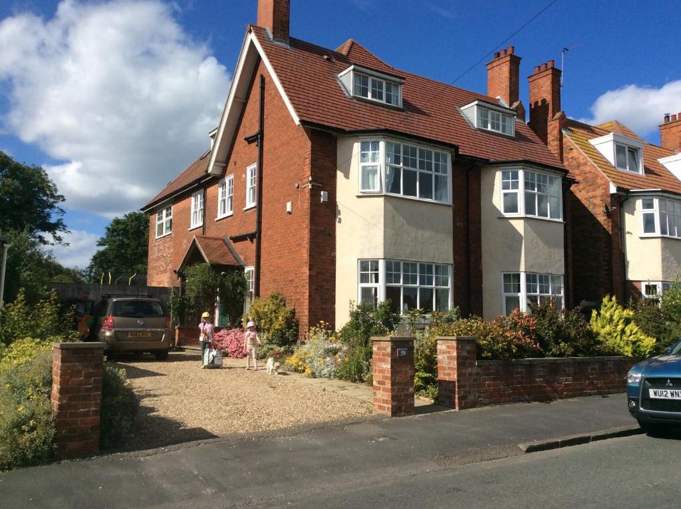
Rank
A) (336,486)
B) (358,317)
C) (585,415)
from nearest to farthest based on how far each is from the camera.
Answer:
(336,486)
(585,415)
(358,317)

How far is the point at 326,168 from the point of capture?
15.7 m

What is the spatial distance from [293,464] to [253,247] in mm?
12163

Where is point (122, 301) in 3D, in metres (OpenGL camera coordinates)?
(-5.32, -1.15, -14.09)

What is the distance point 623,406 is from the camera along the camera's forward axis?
10.6 metres

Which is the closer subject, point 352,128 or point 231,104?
point 352,128

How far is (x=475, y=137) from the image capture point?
64.3ft

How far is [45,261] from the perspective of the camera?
21.2 m

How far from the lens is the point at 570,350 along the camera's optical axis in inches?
459

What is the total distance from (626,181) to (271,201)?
14.3 metres

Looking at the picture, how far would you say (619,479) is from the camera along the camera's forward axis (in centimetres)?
601

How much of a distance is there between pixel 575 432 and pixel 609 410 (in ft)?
7.41

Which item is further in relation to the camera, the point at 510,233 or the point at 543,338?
the point at 510,233

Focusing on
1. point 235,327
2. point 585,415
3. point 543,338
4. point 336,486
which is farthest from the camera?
point 235,327

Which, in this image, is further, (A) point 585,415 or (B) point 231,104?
(B) point 231,104

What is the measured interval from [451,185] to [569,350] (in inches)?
257

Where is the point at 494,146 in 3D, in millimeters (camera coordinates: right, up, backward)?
(5240, 3667, -19625)

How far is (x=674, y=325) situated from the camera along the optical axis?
15023 mm

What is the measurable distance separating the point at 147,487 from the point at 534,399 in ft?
25.0

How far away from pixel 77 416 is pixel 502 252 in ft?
46.6

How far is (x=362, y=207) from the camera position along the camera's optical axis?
15414mm

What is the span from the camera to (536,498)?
539 cm

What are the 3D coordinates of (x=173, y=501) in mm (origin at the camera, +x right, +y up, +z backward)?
(-1509, -2235, -5223)
